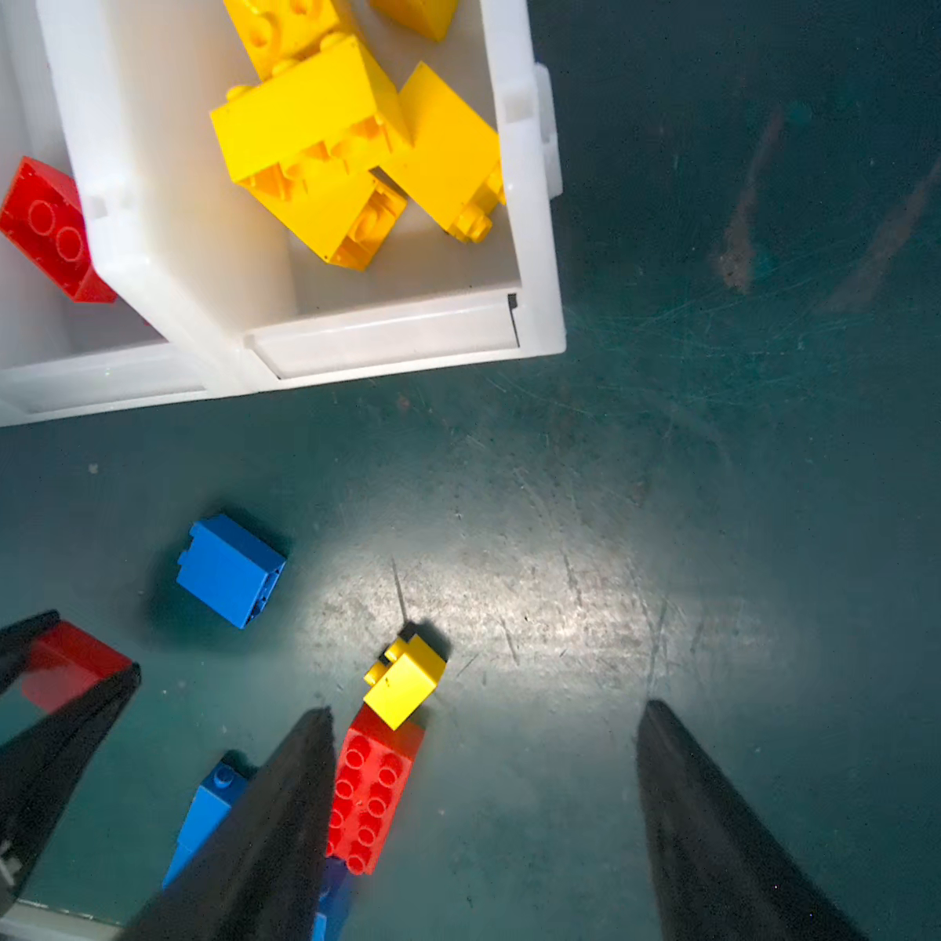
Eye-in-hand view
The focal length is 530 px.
What is the lateral distance, with direction, from the gripper tips to the small yellow lego seen at (405, 681)?
1: left 27 mm 2: right 27 mm
1
Looking at the wrist camera feed, what's the up/down separation between the yellow square brick seen at (310, 128) and the gripper's pointing line?
1: down 94 mm 2: up 94 mm
2
Lateral shift needed to align the end effector with the yellow square brick seen at (310, 128)?
1: left 42 mm 2: right 42 mm
1
Can you tell me the distance from the gripper's fingers to the small yellow brick seen at (279, 30)?
1: 194 mm 2: 103 mm
1
How far should the end effector advance along its axis to be level with the yellow square brick seen at (310, 128)?
1: 71 mm 2: 105 mm
2
Still short of the small yellow lego seen at (405, 681) after the jaws advance 60 mm straight ahead?
1: Yes 2: No
1
